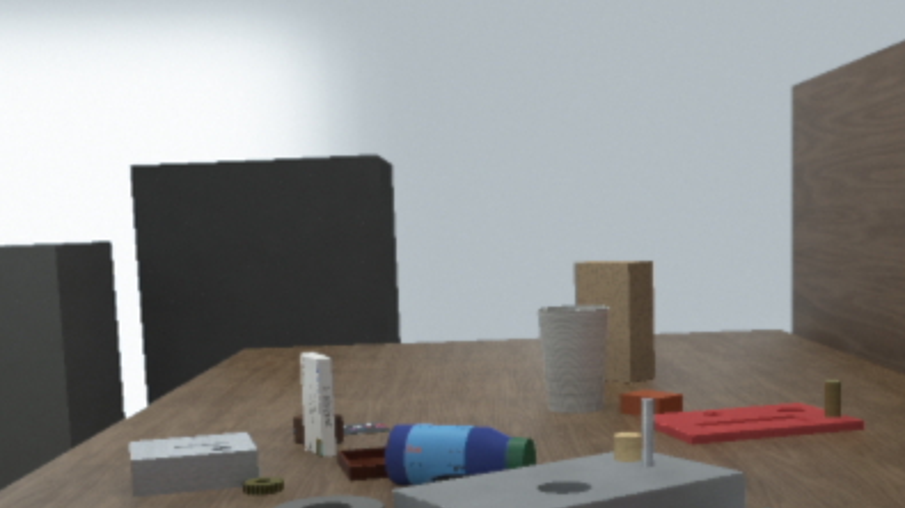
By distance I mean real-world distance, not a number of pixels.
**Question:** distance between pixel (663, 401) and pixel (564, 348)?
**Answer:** ~107 millimetres

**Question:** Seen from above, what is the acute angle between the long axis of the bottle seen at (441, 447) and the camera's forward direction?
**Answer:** ~69°

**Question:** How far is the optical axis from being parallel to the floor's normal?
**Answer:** ~88°

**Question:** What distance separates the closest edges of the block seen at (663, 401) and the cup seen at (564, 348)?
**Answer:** ~26 millimetres

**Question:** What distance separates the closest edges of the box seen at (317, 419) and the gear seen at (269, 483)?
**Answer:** ~104 millimetres

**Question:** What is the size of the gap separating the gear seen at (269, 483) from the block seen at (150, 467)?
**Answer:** ~6 millimetres

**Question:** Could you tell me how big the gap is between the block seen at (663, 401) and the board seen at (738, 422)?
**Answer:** ~20 millimetres

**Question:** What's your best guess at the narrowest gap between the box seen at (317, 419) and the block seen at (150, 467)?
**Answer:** ~60 millimetres

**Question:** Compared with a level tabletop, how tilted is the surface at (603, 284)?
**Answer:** ~90°

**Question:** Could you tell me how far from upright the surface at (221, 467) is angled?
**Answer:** ~0°

